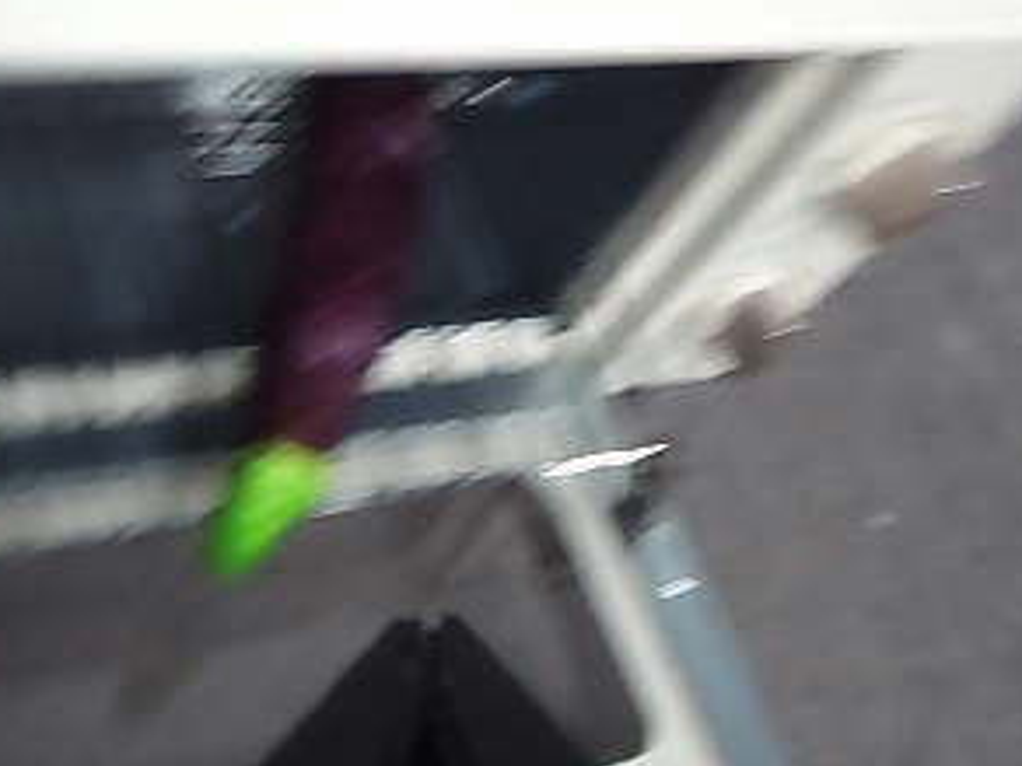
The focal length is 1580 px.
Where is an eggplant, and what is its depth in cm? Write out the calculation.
Position in the image: (348, 250)
Edges: (273, 312), (385, 340)
Apparent span = sqrt((385 - 273)^2 + (340 - 312)^2) = 115 px
Physical span: about 2.8 cm
Distance = focal length * physical span / apparent span = 1580 * 2.8 / 115 = 38.5 cm
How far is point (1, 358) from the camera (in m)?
0.420
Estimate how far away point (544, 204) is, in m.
0.496
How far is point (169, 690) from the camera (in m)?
0.439
